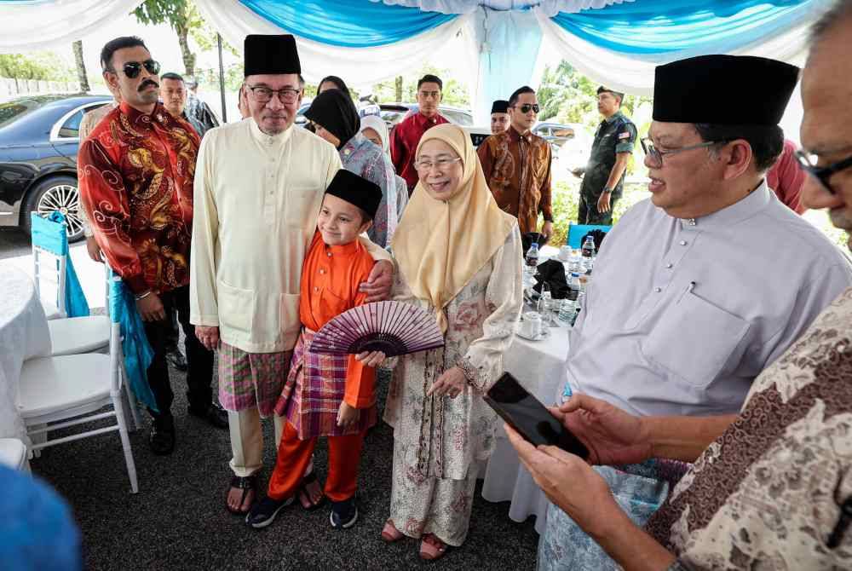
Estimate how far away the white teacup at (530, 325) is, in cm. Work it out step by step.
Edges: (530, 311), (530, 340)
True span ≈ 13.2 cm
Span in pixels = 340 - 311 = 29 px
Focal length ≈ 460 px
Distance = focal length * true span / span in pixels = 460 * 13.2 / 29 = 209.4 cm
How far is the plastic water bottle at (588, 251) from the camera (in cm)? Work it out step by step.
Edges: (588, 235), (588, 272)
True span ≈ 25.7 cm
Span in pixels = 272 - 235 = 37 px
Distance = focal length * true span / span in pixels = 460 * 25.7 / 37 = 319.5 cm
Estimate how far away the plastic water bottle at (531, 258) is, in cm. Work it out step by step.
Edges: (534, 242), (530, 273)
True span ≈ 20.9 cm
Span in pixels = sqrt((534 - 530)^2 + (273 - 242)^2) = 31 px
Distance = focal length * true span / span in pixels = 460 * 20.9 / 31 = 310.1 cm
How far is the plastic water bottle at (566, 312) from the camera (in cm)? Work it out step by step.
Edges: (567, 298), (567, 326)
True span ≈ 13.5 cm
Span in pixels = 326 - 298 = 28 px
Distance = focal length * true span / span in pixels = 460 * 13.5 / 28 = 221.8 cm
